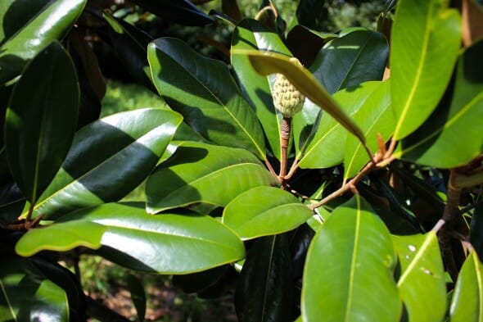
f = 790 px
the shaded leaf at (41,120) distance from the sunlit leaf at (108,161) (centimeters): 8.6
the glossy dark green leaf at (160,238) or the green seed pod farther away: green seed pod
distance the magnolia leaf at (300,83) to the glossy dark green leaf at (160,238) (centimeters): 17.8
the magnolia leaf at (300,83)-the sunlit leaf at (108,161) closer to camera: magnolia leaf
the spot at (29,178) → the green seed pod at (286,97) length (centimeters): 25.8
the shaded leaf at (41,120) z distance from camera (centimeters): 65.8
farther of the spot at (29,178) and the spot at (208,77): spot at (208,77)
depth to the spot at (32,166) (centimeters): 67.1
